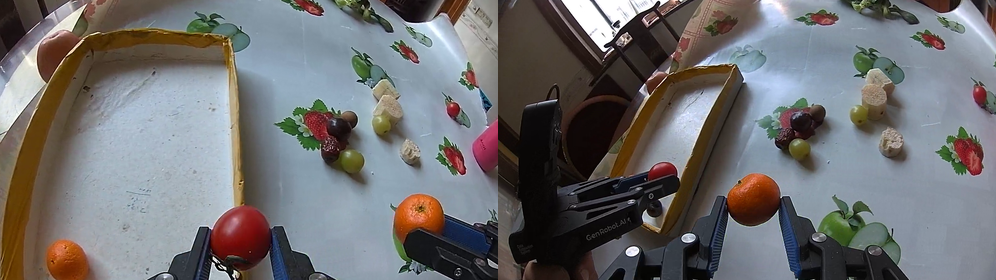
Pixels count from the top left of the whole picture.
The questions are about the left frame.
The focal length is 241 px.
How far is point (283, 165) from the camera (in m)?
0.228
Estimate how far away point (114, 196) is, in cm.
18.5
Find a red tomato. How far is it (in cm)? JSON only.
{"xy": [240, 239], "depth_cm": 10.5}
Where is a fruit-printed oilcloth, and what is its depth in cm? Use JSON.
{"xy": [291, 46], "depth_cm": 30.8}
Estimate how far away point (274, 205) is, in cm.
20.7
